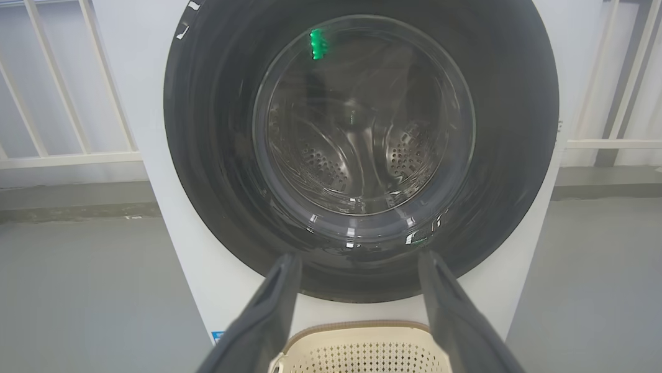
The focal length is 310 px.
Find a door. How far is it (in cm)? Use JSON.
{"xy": [219, 144], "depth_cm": 37.4}
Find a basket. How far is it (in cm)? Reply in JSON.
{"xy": [368, 355], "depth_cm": 56.4}
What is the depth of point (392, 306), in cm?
54.4
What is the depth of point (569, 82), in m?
0.395
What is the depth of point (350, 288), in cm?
47.1
